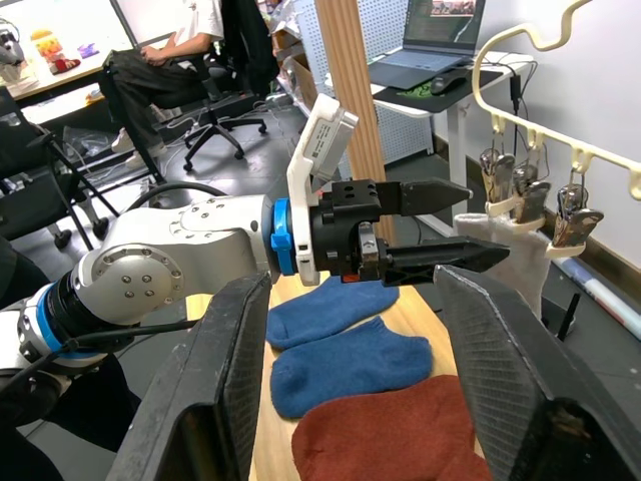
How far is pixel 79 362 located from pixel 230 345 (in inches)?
11.03

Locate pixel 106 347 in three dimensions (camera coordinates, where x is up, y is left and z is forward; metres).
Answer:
(-0.076, 0.157, 0.281)

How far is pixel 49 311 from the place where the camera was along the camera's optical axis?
0.260 meters

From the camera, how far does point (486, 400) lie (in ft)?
0.251

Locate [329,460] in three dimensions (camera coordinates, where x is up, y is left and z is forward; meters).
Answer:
(-0.197, -0.006, 0.352)

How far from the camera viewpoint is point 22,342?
0.264m

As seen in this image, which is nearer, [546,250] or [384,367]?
[546,250]

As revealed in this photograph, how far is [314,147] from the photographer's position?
0.760 feet

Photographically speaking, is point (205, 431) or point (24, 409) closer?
point (205, 431)

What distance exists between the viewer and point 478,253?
9.69 inches

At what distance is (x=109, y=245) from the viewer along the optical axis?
232 millimetres

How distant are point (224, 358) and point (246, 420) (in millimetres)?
15

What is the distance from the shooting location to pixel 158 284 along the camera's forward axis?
0.242 m

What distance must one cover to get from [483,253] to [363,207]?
0.082m

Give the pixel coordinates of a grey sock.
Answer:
[512, 263]

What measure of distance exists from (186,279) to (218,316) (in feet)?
0.603

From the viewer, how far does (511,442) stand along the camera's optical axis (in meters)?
0.067

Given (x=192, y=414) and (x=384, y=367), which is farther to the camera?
(x=384, y=367)
